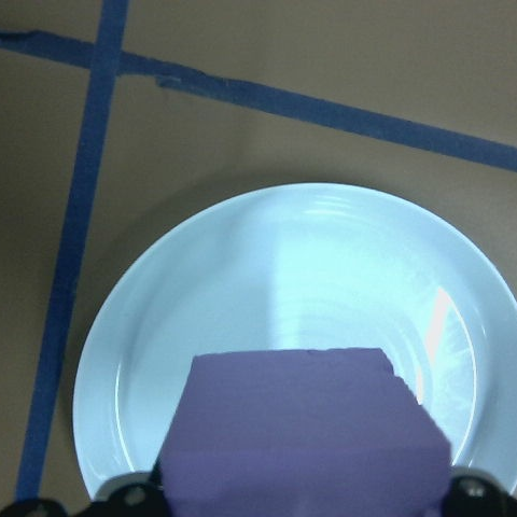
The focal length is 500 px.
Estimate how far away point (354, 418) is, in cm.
11.9
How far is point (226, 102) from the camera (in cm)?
20.9
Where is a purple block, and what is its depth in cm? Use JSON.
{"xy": [281, 433], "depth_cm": 11.3}
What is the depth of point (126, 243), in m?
0.21
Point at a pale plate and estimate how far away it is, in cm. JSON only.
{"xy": [305, 264], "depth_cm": 21.8}
